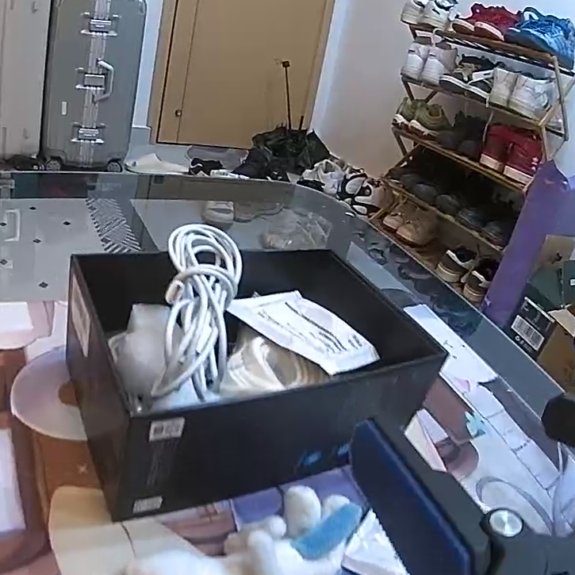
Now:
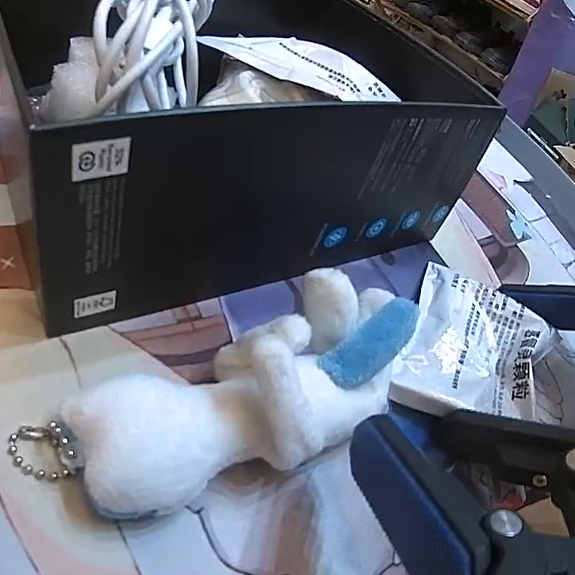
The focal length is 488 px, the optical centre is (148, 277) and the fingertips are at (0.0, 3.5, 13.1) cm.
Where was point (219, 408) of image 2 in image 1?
[226, 571]
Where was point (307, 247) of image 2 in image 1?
[292, 465]
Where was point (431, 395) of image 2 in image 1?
[376, 564]
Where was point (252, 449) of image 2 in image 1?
out of view
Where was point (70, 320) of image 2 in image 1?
[130, 513]
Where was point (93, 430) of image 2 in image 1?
out of view
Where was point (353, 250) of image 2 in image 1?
[326, 464]
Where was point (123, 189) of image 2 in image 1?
[177, 444]
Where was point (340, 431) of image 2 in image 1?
out of view
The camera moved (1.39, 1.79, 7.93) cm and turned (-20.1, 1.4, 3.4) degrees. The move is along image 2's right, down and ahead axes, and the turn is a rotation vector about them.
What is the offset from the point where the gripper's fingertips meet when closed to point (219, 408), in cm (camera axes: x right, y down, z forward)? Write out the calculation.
In image 1: (226, 571)
Lens distortion: too large to triangulate
Depth ≈ 11.5 cm
Right of the camera = (x − centre x) × depth ÷ focal length = (219 − 148) × 11.5 ÷ 488 = 1.7 cm
Down from the camera = (y − centre y) × depth ÷ focal length = (408 − 277) × 11.5 ÷ 488 = 3.1 cm
From the fingertips = (right, down, depth) − fingertips = (1.7, 3.1, 11.5) − (0.0, 3.5, 13.1) = (1.7, -0.4, -1.6) cm
Between the fingers? yes
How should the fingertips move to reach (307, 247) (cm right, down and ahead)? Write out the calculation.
In image 1: (292, 465)
Lens distortion: too large to triangulate
Depth ≈ 16.1 cm
Right of the camera ≈ 5.5 cm
Down from the camera ≈ -1.0 cm
From the fingertips = (right, down, depth) − fingertips = (5.5, -1.0, 16.1) − (0.0, 3.5, 13.1) = (5.5, -4.5, 3.0) cm
Between the fingers? no
